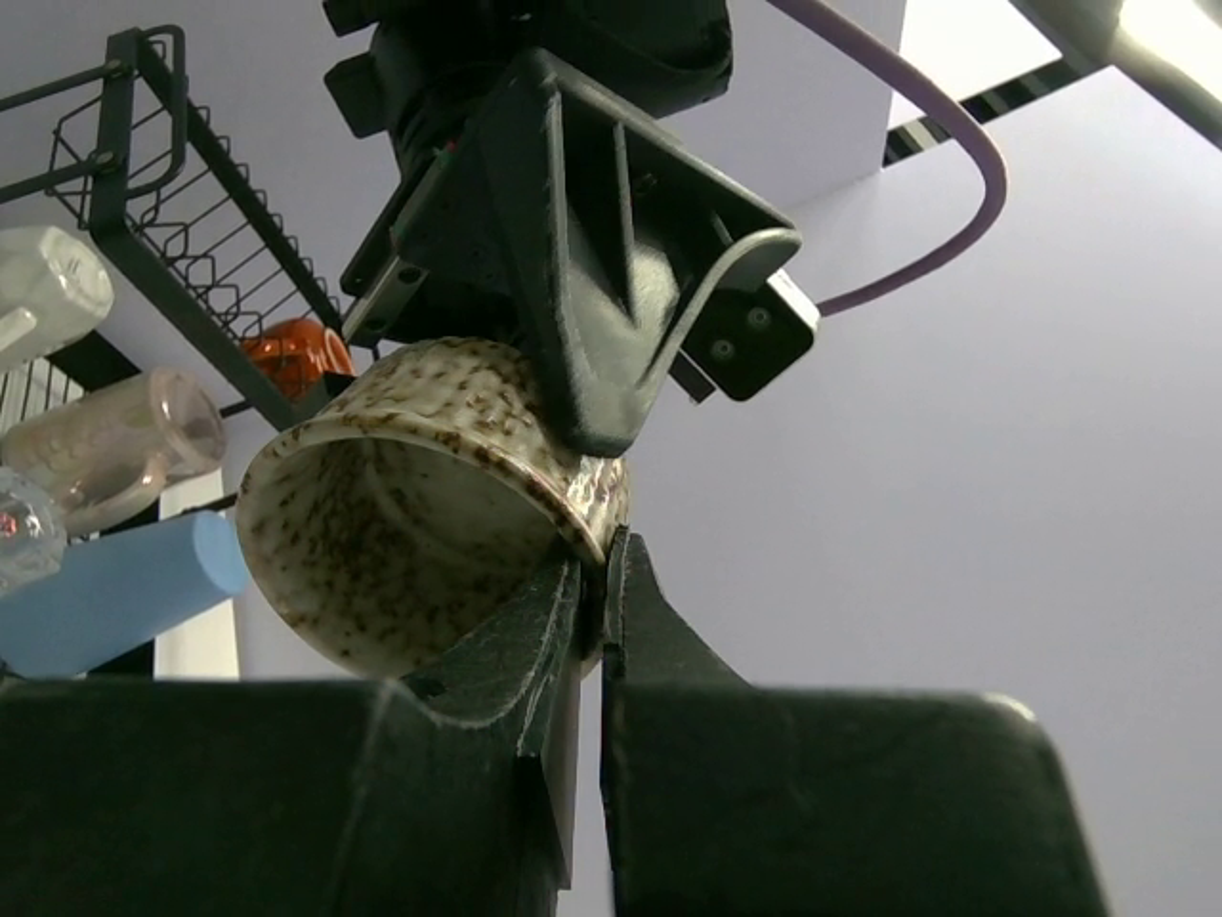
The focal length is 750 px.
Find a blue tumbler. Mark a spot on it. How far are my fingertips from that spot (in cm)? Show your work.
Where the fingertips would meet: pixel (599, 548), depth ≈ 14.9 cm
Blue tumbler: pixel (115, 595), depth ≈ 46.3 cm
Ahead = object depth - fingertip depth = 46.3 - 14.9 = 31.4 cm
Right of the fingertips ≈ -31.3 cm
Down from the fingertips ≈ 6.9 cm
Total distance = √(ahead² + right² + down²) = √(31.4² + (-31.3)² + 6.9²) = 44.9 cm
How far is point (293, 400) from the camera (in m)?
0.537
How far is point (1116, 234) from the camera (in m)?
0.814
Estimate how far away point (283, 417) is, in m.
0.459
